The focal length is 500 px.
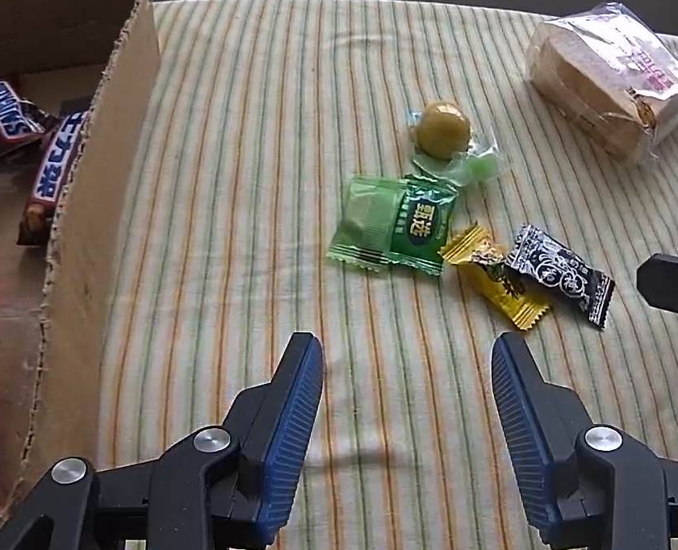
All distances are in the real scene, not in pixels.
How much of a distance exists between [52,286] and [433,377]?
12.7cm

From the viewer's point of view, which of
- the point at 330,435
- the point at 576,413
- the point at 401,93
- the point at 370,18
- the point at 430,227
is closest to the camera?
the point at 576,413

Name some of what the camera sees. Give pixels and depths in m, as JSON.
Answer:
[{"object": "cardboard box", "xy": [93, 197], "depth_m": 0.153}, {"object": "black candy", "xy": [562, 272], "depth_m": 0.189}, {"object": "green packet", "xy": [392, 224], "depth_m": 0.202}, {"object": "yellow candy", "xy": [497, 277], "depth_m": 0.189}, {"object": "bagged bread loaf", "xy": [615, 80], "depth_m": 0.216}]

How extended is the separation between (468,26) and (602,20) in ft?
0.293

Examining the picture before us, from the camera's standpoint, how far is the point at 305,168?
22.1 centimetres

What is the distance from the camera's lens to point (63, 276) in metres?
0.123

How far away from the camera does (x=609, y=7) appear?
25.5cm

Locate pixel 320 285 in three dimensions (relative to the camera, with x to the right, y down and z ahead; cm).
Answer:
(-0.7, 0.4, 19.3)

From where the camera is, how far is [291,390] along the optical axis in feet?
0.333

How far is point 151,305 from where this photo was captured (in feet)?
0.597

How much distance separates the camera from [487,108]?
0.250 m

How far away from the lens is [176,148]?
0.221 meters

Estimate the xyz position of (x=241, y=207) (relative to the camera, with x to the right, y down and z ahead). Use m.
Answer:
(-0.042, -0.028, 0.208)

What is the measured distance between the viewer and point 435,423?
0.165m

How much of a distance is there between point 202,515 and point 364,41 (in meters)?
0.270

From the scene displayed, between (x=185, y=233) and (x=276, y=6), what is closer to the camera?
(x=185, y=233)

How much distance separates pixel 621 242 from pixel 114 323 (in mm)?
227

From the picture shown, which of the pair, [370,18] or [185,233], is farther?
[370,18]
